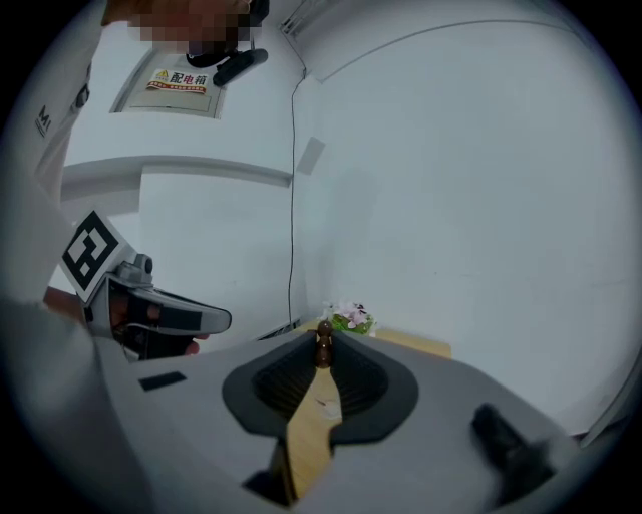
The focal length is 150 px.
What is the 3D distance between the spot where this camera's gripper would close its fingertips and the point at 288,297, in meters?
0.750

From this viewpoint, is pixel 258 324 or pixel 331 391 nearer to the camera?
pixel 331 391

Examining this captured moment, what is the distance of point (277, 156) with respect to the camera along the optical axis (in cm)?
67.2

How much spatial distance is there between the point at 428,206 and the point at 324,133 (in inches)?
27.82

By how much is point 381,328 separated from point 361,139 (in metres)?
0.875

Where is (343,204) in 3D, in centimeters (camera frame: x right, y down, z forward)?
(10.5, -25.1, 71.1)

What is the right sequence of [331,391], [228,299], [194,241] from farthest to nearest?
[228,299]
[194,241]
[331,391]

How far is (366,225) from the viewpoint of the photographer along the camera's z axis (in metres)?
0.641

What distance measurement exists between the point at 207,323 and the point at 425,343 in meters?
0.664

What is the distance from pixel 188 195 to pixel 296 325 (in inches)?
33.59

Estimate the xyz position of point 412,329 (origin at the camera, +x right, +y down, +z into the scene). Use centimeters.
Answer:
(37.0, 30.1, 52.8)

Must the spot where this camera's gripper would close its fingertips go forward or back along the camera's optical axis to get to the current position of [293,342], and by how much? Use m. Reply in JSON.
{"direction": "back", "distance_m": 0.020}

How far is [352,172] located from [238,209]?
0.554 metres

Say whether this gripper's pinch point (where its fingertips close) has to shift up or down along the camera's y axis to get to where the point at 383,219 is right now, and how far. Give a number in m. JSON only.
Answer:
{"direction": "up", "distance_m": 0.203}

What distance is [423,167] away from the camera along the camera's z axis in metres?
0.452

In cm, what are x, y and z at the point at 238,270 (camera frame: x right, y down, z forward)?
(-36.9, 6.5, 61.8)

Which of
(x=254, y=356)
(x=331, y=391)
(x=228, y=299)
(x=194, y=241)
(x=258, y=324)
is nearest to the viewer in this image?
(x=254, y=356)

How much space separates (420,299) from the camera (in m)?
0.507

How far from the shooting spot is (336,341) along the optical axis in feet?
0.309

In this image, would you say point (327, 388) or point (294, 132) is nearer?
point (327, 388)

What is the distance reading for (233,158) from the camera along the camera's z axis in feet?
1.705

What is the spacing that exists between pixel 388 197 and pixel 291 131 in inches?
26.51

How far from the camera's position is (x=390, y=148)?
1.712 ft

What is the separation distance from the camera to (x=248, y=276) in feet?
2.139

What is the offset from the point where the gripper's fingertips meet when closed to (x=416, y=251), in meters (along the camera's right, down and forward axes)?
(0.359, -0.069, 0.403)

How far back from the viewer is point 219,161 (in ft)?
1.613

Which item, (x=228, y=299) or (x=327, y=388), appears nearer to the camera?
(x=327, y=388)
